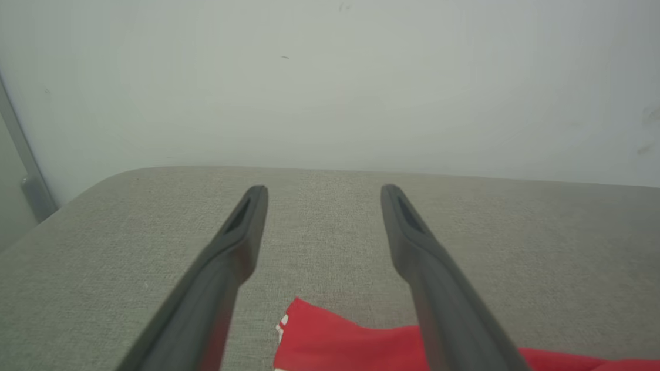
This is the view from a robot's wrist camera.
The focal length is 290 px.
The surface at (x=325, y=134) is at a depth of 630 millimeters.
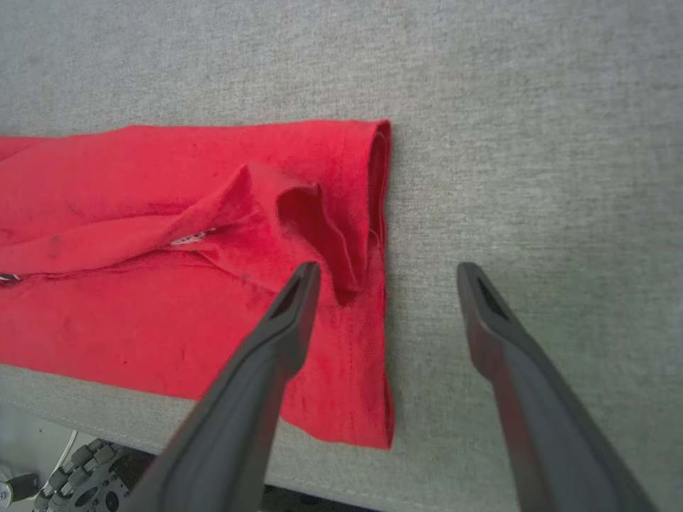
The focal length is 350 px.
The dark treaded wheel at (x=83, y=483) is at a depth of 466 millimeters.
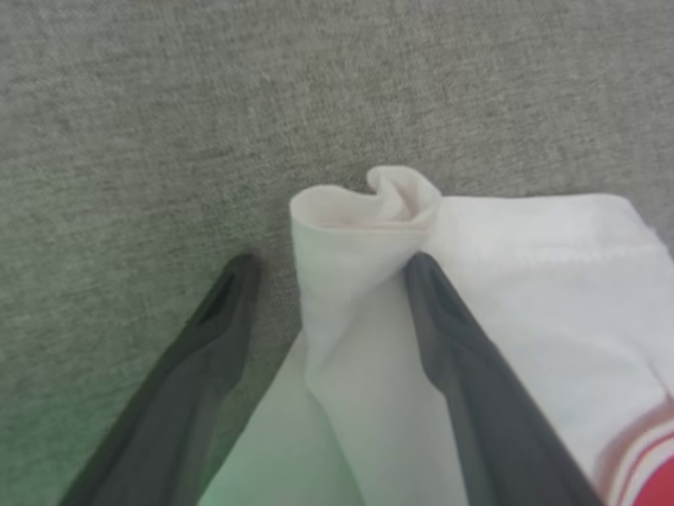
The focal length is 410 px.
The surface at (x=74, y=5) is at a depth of 78 millimeters.
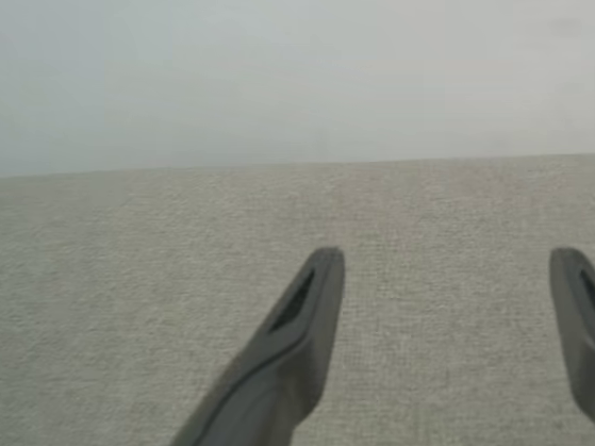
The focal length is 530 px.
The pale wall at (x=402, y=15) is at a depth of 516 millimeters.
